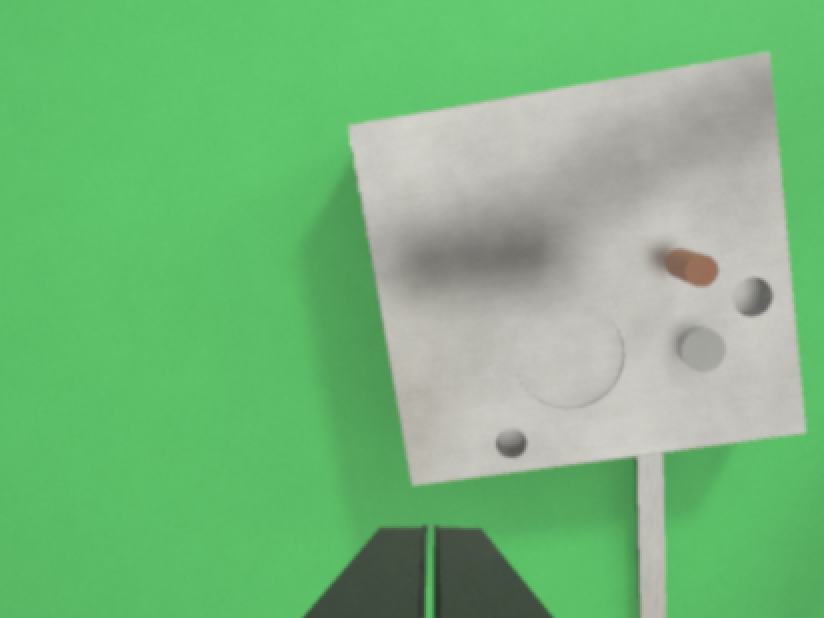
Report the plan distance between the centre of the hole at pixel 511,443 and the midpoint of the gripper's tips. 58 millimeters.
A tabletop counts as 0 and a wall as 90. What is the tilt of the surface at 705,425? 0°.
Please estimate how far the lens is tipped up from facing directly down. 11°.
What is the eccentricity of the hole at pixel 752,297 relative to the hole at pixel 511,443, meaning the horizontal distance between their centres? 123 millimeters.
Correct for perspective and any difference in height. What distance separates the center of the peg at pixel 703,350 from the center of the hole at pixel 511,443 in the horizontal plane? 92 millimeters.
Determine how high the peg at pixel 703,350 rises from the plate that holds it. 8 millimeters.
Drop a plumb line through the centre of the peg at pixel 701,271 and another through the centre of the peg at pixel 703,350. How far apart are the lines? 38 millimeters.
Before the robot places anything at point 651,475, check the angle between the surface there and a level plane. 0°.
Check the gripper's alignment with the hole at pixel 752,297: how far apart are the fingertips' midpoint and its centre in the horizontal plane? 127 millimeters.
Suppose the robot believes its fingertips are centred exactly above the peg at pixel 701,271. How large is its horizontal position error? 99 millimeters.
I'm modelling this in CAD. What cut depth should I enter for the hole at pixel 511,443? 14 millimeters.
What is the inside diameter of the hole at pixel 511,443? 14 millimeters.
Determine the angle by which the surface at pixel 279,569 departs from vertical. 90°.
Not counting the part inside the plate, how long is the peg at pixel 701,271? 31 millimeters.
